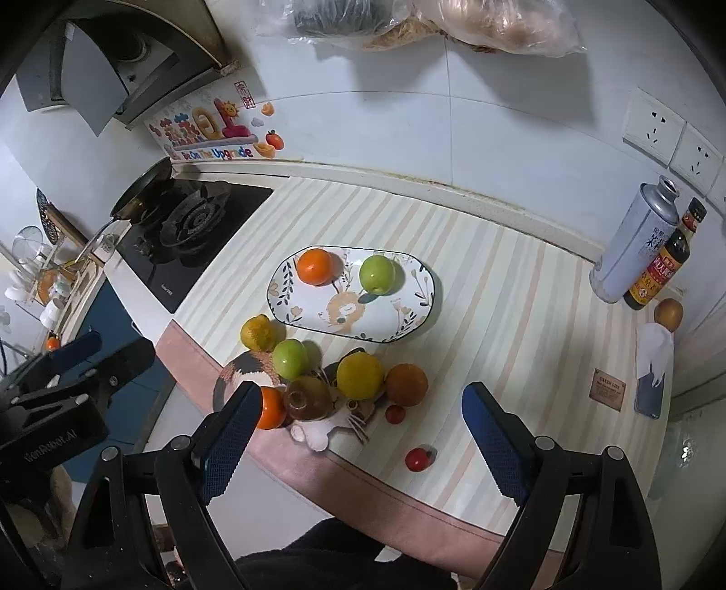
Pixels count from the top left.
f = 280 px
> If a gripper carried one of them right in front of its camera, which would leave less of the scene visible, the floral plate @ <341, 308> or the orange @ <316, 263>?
The floral plate.
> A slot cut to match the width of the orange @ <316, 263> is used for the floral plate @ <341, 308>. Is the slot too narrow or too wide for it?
Too narrow.
